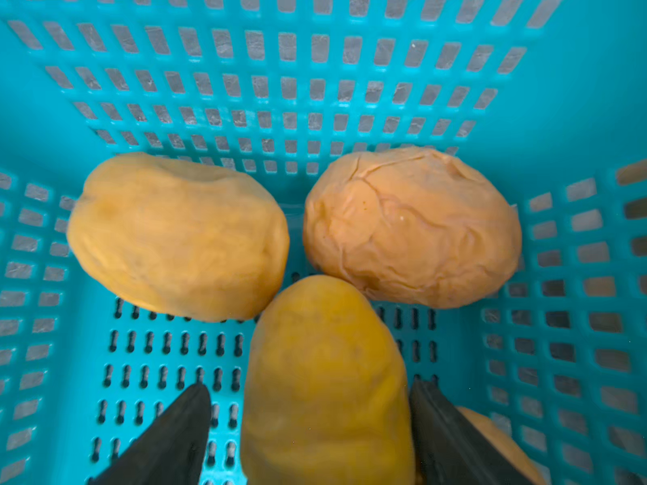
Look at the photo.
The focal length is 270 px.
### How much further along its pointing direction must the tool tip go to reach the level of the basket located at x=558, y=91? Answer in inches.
1.5in

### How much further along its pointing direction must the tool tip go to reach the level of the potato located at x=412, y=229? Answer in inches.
1.0in

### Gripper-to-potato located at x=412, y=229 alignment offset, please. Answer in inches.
1.4in to the right, then 1.9in up

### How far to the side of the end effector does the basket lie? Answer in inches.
3.2in to the right

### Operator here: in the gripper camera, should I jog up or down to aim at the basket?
up

